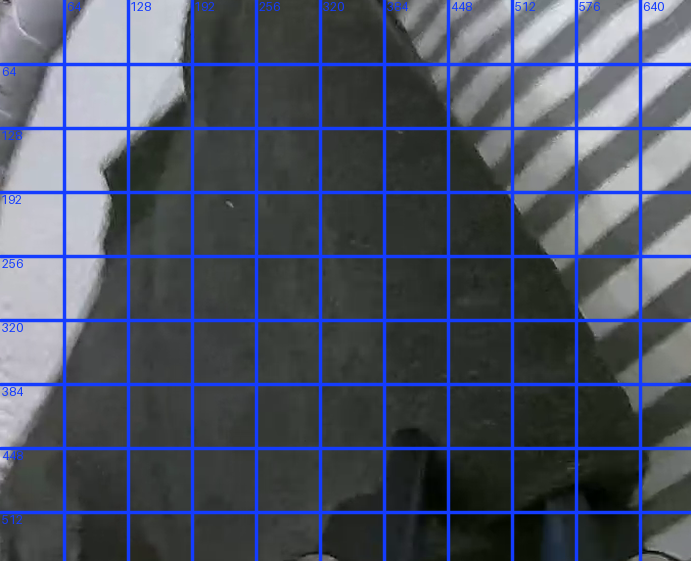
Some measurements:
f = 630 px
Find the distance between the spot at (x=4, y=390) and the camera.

roughly 55.2 cm

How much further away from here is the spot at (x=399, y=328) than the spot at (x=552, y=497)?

roughly 2.7 cm

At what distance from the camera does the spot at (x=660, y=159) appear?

roughly 10.3 cm

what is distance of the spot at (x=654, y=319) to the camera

roughly 10.1 cm

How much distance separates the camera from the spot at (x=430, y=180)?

roughly 11.8 cm

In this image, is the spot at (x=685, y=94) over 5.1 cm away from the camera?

yes

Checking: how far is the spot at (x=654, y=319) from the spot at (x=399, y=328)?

roughly 4.7 cm

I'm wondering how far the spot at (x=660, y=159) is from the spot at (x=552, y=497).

roughly 6.4 cm

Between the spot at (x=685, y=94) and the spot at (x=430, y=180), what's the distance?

roughly 5.2 cm

